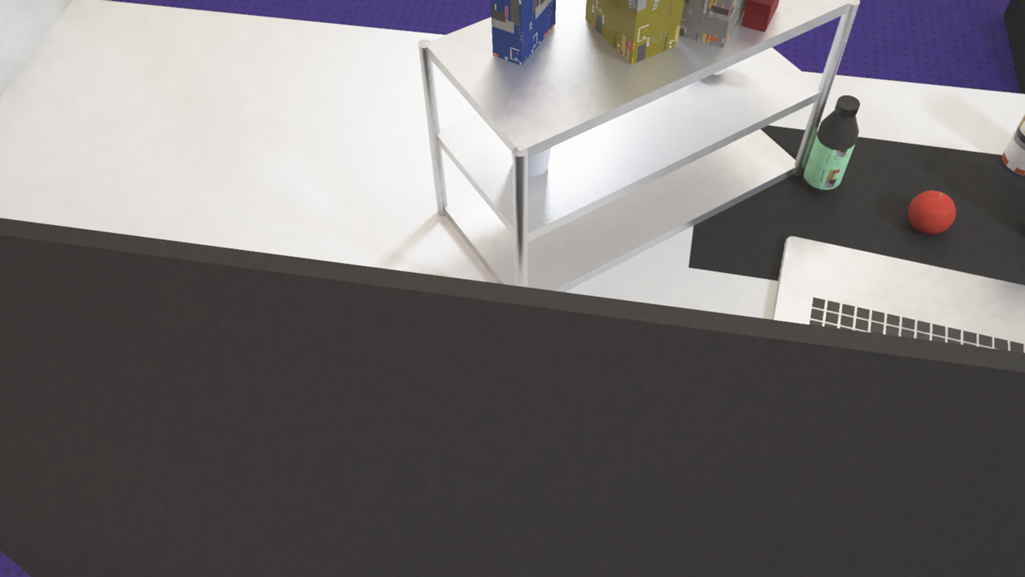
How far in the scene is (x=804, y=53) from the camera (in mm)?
2937

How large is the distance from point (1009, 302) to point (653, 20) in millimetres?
615

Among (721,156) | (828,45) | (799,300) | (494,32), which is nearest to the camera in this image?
(494,32)

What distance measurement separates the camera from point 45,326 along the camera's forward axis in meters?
1.01

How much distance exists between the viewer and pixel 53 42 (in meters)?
1.61

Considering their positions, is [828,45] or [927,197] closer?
[927,197]

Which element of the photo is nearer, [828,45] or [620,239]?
[620,239]

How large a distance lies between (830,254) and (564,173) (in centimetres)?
39.6

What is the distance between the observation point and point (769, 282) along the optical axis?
4.215ft

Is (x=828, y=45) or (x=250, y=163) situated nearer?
(x=250, y=163)

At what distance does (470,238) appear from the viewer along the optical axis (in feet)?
4.32

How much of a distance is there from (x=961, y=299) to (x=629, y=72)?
54.9cm

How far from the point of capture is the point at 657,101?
127.1 cm

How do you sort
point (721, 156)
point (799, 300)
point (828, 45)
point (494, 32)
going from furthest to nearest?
point (828, 45), point (721, 156), point (799, 300), point (494, 32)

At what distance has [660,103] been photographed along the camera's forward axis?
1268mm

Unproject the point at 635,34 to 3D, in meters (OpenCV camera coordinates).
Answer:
(0.138, -0.285, 1.066)

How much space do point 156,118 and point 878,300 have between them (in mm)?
1110

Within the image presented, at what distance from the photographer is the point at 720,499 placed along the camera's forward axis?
1061mm

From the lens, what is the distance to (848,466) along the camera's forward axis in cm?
95.5

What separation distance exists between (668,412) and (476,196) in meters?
0.54

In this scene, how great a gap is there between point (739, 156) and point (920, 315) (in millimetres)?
348

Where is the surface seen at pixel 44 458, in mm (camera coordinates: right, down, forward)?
(-652, 237, 1322)

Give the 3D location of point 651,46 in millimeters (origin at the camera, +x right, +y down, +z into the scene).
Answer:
(160, -279, 1095)
